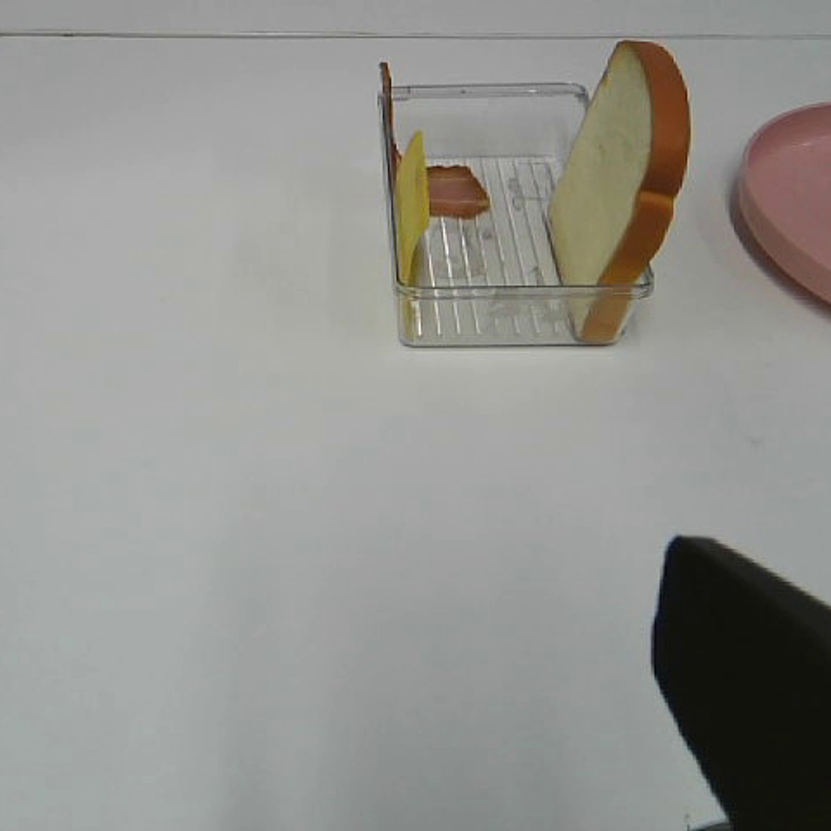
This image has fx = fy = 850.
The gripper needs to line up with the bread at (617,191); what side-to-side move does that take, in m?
Right 0.155 metres.
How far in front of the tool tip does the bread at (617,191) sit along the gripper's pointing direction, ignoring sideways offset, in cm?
33.5 centimetres.
